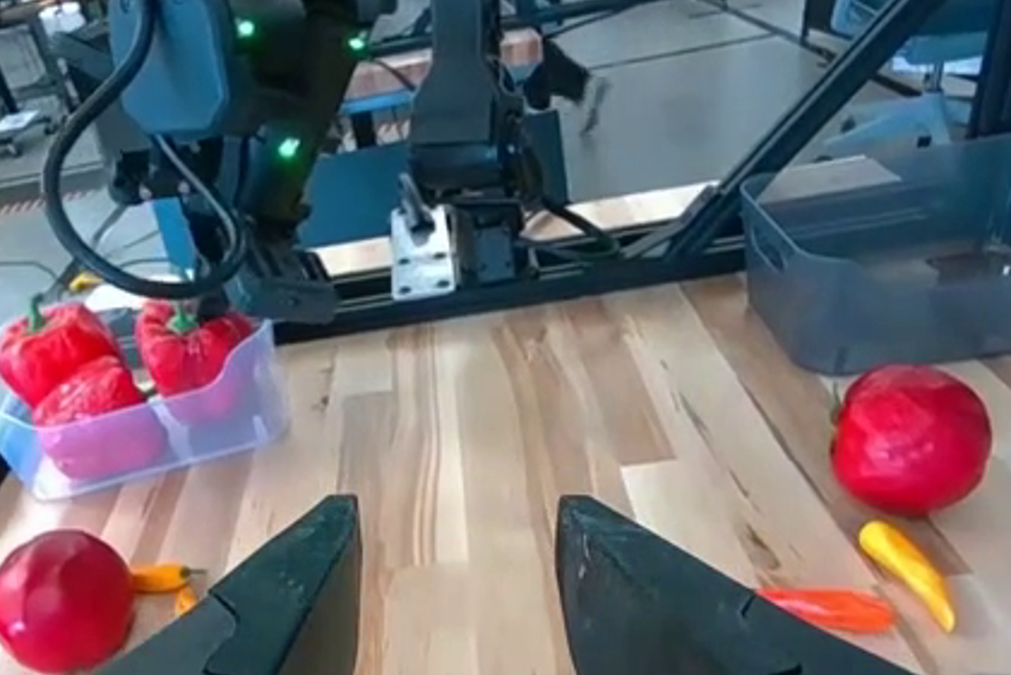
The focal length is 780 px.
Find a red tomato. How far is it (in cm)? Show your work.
Location: (911, 445)
Opposite edges: (897, 513), (928, 368)
Apparent size = √((928 − 897)² + (513 − 368)²) = 148 px
Physical size ≈ 6.9 cm
Depth = focal length × physical size / apparent size = 780 × 6.9 / 148 = 36.4 cm
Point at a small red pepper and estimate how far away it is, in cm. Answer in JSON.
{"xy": [58, 337], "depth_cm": 53.0}
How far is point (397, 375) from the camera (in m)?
0.56
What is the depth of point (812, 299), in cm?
44.9
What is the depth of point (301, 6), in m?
0.33
